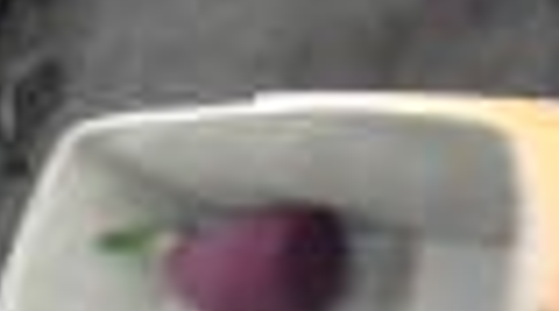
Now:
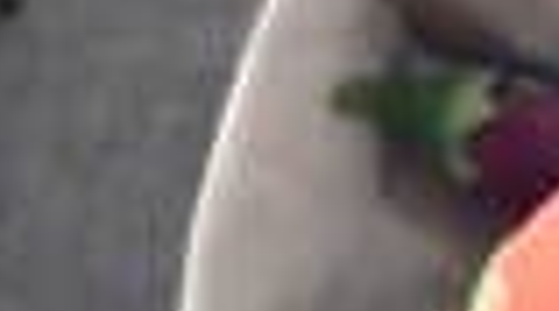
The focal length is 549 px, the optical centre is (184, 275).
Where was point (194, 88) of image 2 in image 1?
hidden
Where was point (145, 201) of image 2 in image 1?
out of view
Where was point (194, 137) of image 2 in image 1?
hidden
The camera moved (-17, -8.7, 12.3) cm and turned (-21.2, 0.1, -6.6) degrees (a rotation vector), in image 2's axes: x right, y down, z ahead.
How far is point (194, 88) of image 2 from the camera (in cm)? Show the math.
Match in image 1: hidden, so can't triangulate
Depth ~ 141.8 cm
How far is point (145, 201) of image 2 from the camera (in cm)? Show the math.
Match in image 1: out of view, so can't triangulate
Depth ~ 150.3 cm
